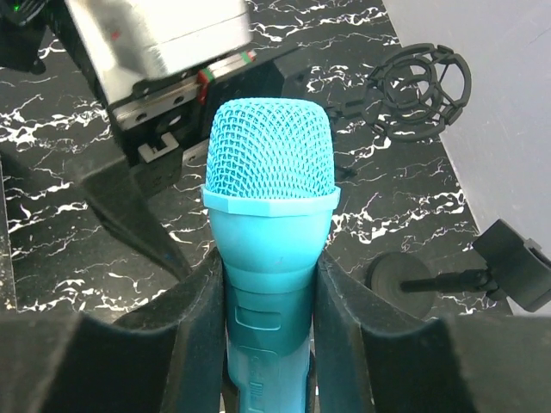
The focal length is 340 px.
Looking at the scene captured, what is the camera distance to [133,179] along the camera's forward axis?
0.152m

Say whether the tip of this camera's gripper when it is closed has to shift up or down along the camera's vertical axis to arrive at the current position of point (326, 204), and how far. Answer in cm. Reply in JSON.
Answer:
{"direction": "up", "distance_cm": 2.2}

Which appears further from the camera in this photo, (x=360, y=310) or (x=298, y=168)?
(x=298, y=168)

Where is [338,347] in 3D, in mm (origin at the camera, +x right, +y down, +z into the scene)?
(15, 32, 79)

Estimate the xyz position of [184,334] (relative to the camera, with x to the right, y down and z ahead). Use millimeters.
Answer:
(-18, 24, 64)

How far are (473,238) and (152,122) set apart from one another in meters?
0.570

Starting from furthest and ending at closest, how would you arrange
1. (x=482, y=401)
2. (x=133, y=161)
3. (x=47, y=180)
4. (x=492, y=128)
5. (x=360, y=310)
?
(x=492, y=128) > (x=47, y=180) > (x=133, y=161) > (x=360, y=310) > (x=482, y=401)

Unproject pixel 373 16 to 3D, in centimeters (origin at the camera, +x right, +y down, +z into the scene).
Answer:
(19.3, -38.3, 66.3)

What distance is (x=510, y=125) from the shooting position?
487mm

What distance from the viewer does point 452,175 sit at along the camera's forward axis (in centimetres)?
59.6

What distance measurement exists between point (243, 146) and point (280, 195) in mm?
19

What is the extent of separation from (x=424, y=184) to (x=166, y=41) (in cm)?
55.9

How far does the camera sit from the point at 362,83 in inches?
24.28

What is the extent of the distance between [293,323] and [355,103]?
0.928 feet

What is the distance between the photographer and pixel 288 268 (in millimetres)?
112

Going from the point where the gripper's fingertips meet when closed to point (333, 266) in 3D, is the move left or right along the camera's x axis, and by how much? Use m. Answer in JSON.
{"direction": "right", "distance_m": 0.022}

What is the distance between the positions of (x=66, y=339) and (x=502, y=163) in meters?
0.610

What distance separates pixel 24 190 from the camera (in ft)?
1.558

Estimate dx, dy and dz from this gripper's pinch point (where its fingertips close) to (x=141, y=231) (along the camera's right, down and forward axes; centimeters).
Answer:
(-6.8, -0.9, 2.4)

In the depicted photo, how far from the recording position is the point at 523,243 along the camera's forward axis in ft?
1.022

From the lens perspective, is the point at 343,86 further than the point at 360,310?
Yes

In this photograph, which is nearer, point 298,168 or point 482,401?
point 482,401

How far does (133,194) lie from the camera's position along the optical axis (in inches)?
6.20

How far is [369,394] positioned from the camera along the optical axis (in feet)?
0.202

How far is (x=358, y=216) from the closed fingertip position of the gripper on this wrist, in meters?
0.420

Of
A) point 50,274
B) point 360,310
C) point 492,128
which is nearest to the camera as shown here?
point 360,310

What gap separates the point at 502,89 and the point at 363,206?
26.1cm
